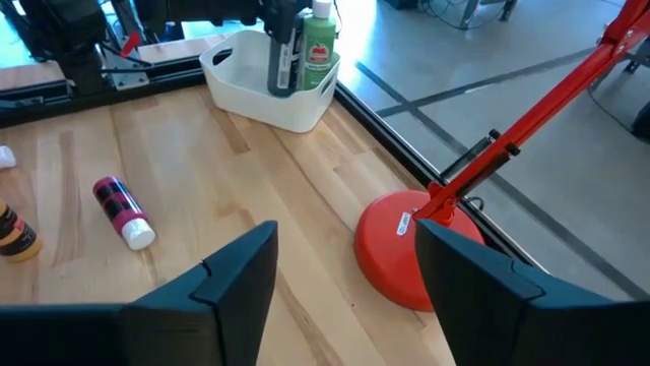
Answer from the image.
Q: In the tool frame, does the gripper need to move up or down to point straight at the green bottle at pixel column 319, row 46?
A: up
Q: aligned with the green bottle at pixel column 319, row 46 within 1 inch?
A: no
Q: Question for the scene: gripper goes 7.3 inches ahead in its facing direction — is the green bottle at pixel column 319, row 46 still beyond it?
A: yes
